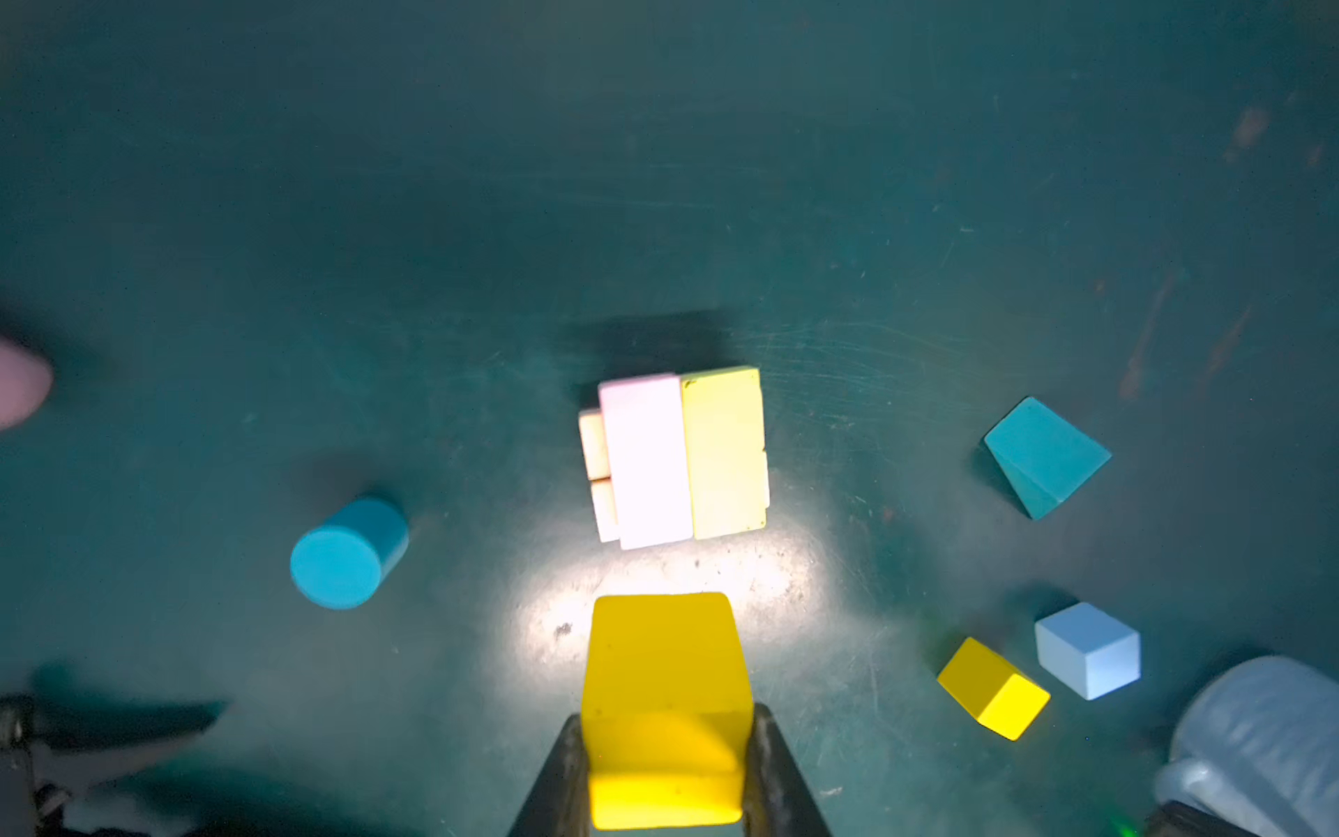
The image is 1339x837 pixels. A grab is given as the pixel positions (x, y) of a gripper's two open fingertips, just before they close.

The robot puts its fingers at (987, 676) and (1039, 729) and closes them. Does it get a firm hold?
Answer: No

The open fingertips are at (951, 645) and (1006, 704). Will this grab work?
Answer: Yes

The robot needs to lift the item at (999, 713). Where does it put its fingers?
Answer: [[954, 728], [981, 621]]

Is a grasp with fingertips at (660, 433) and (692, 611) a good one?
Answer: No

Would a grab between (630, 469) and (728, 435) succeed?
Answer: No

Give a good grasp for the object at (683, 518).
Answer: [[580, 457], [773, 434]]

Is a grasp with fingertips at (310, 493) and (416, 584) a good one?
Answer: Yes

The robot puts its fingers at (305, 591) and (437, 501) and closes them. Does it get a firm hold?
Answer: Yes

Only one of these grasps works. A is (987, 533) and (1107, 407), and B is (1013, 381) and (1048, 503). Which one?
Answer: A

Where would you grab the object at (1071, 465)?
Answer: [[999, 502], [1087, 429]]

